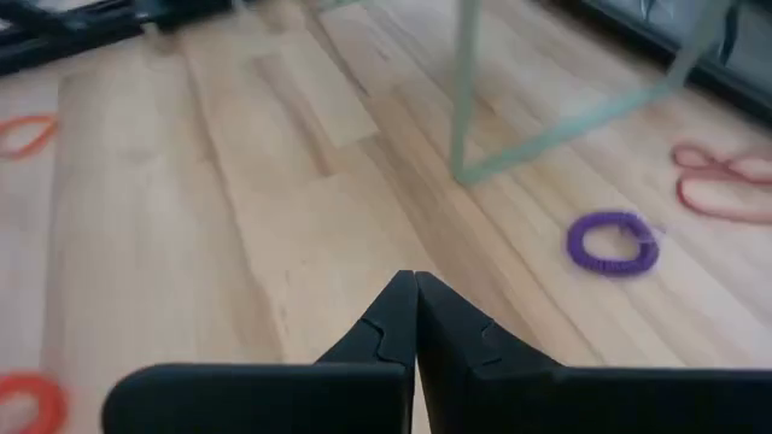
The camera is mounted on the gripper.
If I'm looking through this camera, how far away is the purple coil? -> 24.0 cm
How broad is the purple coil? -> 5.4 cm
